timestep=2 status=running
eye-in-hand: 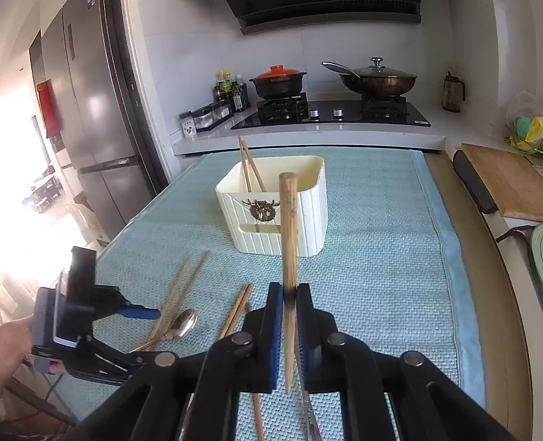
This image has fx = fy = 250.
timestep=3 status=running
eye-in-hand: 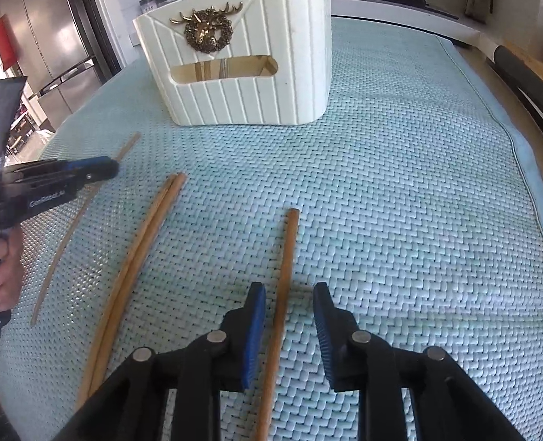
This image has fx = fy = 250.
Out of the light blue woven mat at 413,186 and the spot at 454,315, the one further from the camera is the light blue woven mat at 413,186.
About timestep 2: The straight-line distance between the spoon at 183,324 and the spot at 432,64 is 54.9 in.
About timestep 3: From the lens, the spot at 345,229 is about 5.6 in away.
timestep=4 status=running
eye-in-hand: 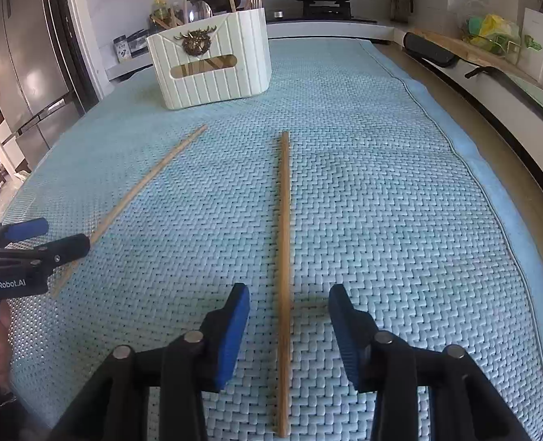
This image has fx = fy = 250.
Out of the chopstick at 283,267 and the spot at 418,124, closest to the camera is the chopstick at 283,267.
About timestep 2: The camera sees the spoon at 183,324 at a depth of 12.9 in.
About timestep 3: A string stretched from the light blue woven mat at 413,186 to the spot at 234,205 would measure 4.9 in.
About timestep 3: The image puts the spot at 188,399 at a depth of 2.0 in.
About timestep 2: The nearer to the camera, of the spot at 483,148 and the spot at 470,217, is the spot at 470,217.
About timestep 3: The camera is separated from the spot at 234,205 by 6.4 in.
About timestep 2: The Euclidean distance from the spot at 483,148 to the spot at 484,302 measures 17.8 in.
